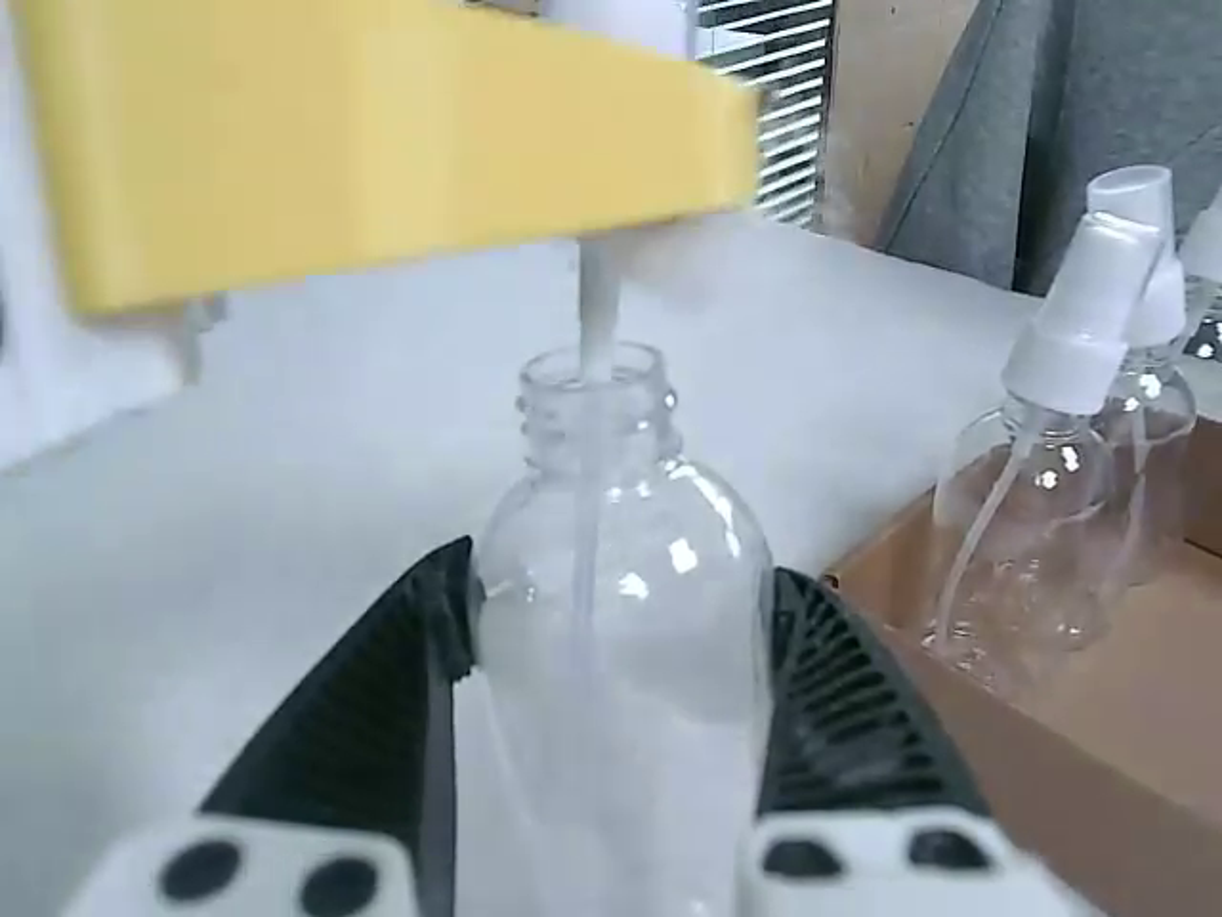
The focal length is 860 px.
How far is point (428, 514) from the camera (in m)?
0.366
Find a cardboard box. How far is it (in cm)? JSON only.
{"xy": [1100, 774], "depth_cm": 20.7}
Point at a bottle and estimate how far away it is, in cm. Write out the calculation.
Location: (634, 744)
Endpoints: (476, 630), (768, 630)
Apparent span = 768 − 476 = 292 px
Real span ≈ 4.2 cm
Depth = focal length × real span ÷ apparent span = 860 × 4.2 ÷ 292 = 12.4 cm
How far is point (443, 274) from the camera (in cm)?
57.0
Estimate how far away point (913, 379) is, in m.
0.442
